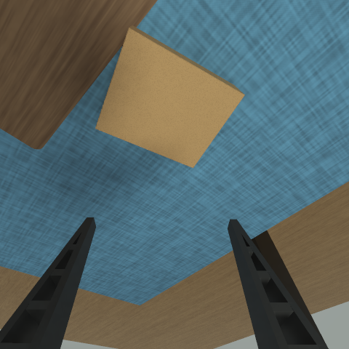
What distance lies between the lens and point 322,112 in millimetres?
338

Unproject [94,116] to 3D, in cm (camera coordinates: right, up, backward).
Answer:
(-12.0, 8.6, -31.0)

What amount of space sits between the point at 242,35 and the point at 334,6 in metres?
0.107

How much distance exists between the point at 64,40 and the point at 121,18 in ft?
0.242

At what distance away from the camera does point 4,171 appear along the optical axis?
0.354 meters

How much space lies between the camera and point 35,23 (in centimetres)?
23.8

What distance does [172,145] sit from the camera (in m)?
0.298

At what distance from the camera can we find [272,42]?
10.74 inches

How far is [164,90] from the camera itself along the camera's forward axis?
0.826 feet

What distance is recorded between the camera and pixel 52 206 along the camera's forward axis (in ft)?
1.356

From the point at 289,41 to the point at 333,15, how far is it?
5.2 cm

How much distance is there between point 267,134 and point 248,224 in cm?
23.0

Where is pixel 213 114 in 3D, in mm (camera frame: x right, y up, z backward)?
(49, 77, -276)

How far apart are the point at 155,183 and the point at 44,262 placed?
1.260ft

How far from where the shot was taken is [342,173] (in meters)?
0.421

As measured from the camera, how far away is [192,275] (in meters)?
2.485

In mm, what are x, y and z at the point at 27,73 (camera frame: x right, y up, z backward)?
(-191, 131, -268)
